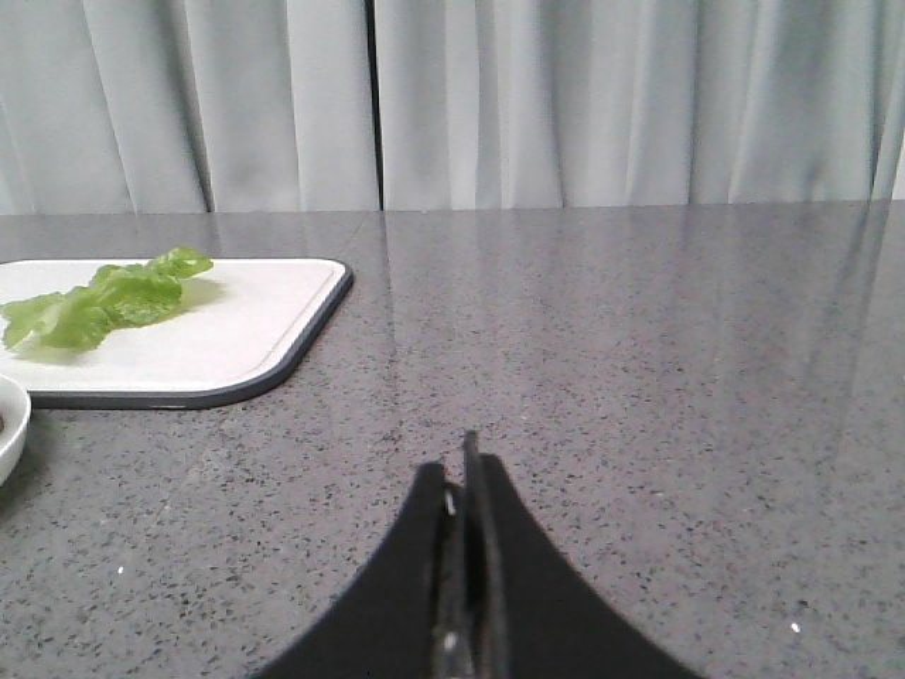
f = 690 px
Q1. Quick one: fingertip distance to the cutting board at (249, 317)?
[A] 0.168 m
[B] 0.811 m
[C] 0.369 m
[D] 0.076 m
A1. C

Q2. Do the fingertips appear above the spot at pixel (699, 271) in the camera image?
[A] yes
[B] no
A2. B

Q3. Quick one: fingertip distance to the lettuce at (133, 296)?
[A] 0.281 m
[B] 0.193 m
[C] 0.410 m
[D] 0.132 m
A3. C

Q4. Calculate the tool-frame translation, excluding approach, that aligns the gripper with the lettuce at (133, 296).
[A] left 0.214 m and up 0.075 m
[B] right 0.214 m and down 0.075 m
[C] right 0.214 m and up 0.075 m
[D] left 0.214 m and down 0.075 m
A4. D

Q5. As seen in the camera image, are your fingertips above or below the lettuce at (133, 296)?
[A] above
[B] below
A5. B

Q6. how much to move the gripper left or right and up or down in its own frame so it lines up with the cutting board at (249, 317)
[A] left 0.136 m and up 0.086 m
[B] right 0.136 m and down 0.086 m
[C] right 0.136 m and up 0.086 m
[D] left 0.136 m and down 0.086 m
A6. D

